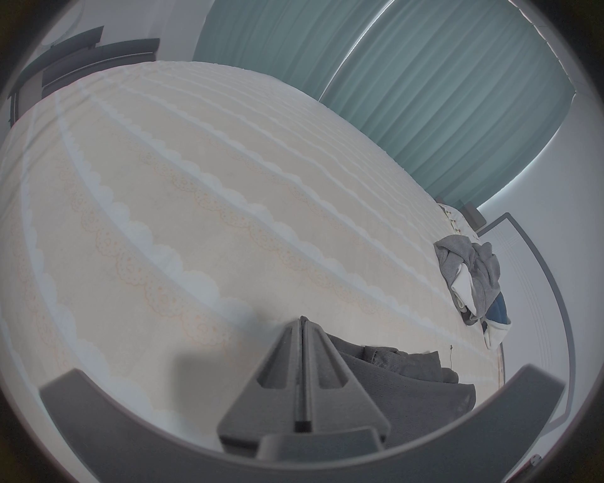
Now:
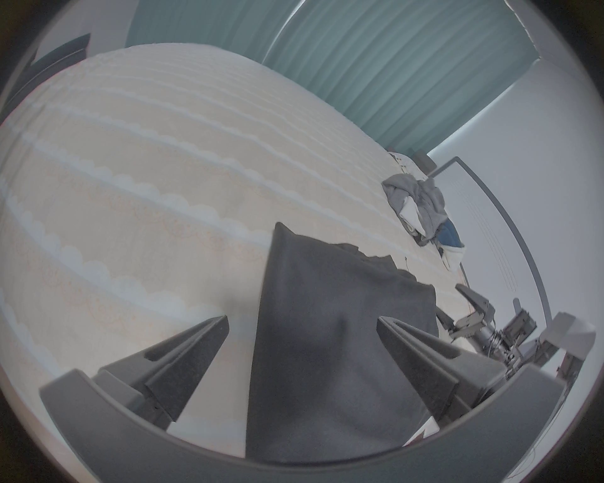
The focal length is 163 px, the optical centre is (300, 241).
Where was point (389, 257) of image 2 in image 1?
[435, 354]
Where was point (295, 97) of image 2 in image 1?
[349, 137]
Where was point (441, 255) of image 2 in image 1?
[484, 330]
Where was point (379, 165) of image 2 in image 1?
[431, 221]
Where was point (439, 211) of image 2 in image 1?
[494, 285]
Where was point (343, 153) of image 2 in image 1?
[397, 206]
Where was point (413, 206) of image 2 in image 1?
[467, 277]
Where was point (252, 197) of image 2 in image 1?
[274, 267]
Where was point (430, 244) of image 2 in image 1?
[477, 322]
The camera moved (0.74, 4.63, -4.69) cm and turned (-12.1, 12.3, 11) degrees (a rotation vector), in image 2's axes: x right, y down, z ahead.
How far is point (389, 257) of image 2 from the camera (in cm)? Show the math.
In image 1: (435, 354)
Lens distortion: too large to triangulate
Estimated depth ≈ 24.5 cm
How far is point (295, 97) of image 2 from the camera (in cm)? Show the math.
In image 1: (349, 137)
Lens distortion: too large to triangulate
Estimated depth ≈ 50.4 cm
